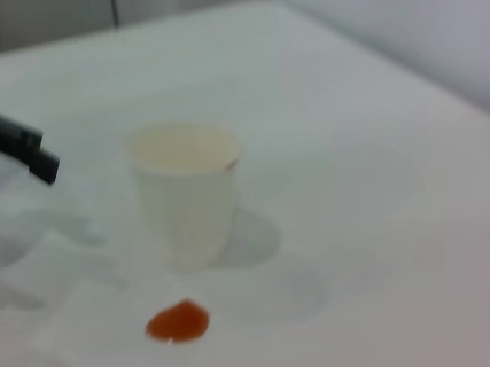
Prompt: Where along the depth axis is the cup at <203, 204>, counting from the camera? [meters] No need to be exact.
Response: 0.43 meters

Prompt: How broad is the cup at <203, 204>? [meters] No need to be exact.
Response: 0.06 meters

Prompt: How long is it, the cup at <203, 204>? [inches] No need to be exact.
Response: 4 inches

